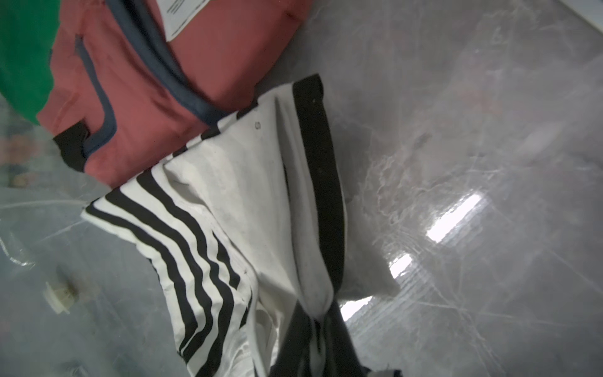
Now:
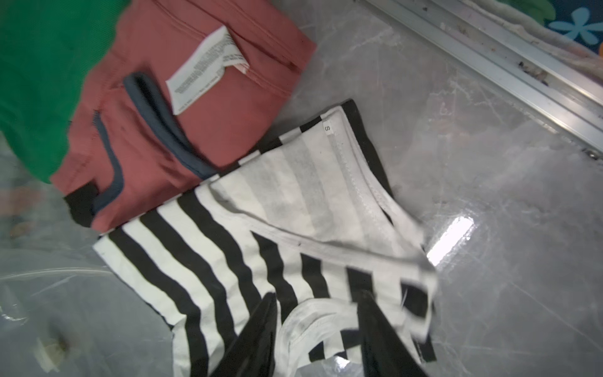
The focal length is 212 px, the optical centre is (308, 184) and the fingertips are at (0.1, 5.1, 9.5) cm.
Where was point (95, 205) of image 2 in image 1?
[86, 148]
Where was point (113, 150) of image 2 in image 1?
[101, 84]
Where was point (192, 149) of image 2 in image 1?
[188, 83]
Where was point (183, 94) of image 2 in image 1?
[176, 15]
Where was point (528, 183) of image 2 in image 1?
[592, 134]
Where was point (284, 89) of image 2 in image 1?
[298, 3]
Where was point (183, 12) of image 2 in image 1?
out of view
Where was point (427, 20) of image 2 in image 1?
out of view
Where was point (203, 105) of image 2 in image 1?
[200, 27]
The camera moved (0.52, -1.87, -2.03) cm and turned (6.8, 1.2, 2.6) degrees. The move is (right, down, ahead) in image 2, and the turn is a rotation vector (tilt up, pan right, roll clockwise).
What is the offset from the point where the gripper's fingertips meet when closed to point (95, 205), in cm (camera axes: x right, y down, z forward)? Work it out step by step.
Same point in image 1: (86, 148)
Lens distortion: small, but non-square pixels can throw off triangulation
Estimated depth ≈ 21.2 cm
Right of the camera ≈ -21.6 cm
Down from the camera ≈ 2.1 cm
Offset = (right, down, depth) - fingertips = (-21.6, 2.1, 21.2) - (0.1, 5.1, 9.5) = (-21.7, -3.0, 11.7) cm
Between the fingers? no
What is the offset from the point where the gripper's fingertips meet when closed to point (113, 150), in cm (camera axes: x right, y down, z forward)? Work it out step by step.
Same point in image 1: (101, 84)
Lens distortion: small, but non-square pixels can throw off triangulation
Estimated depth ≈ 20.5 cm
Right of the camera ≈ -19.1 cm
Down from the camera ≈ -3.1 cm
Offset = (right, down, depth) - fingertips = (-19.1, -3.1, 20.5) - (0.1, 5.1, 9.5) = (-19.2, -8.2, 11.0) cm
Between the fingers? no
